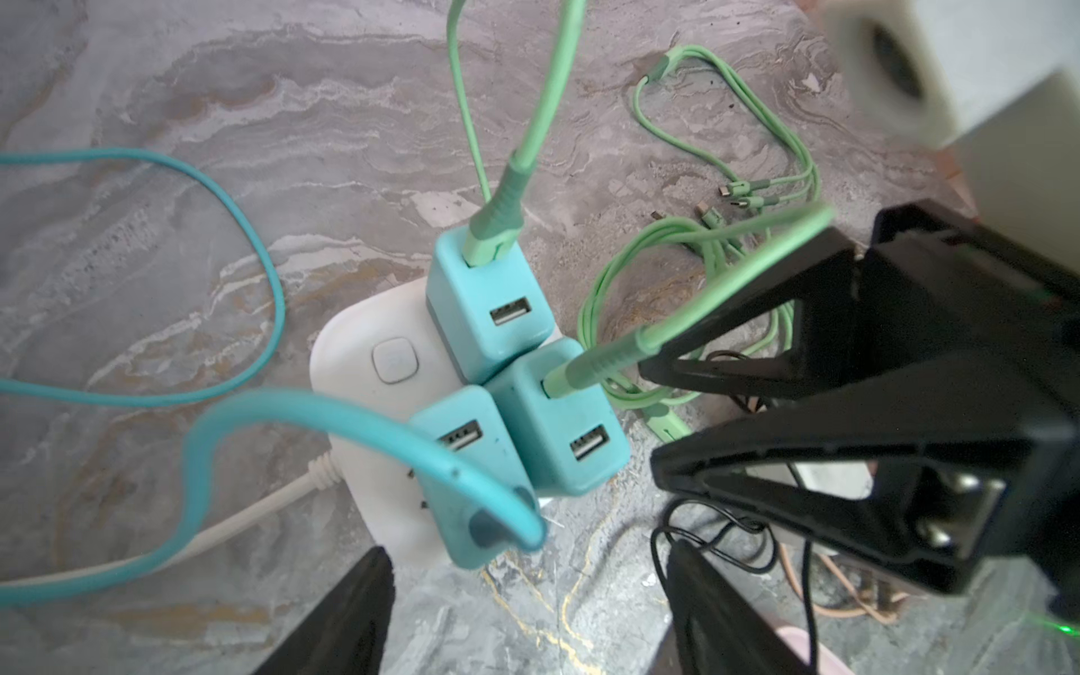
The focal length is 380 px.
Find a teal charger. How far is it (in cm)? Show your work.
Pixel: (489, 307)
Endpoints: (450, 229), (513, 358)
Size in the image = √((513 − 450)² + (358 − 229)²) = 144 px
Real size ≈ 4.0 cm
Distance from the camera = focal length × real size / size in the image = 380 × 4.0 / 144 = 10.6 cm
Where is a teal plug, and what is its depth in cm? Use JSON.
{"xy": [463, 423], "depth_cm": 10.0}
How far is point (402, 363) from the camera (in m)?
0.129
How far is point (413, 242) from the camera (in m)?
0.189
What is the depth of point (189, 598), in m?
0.133
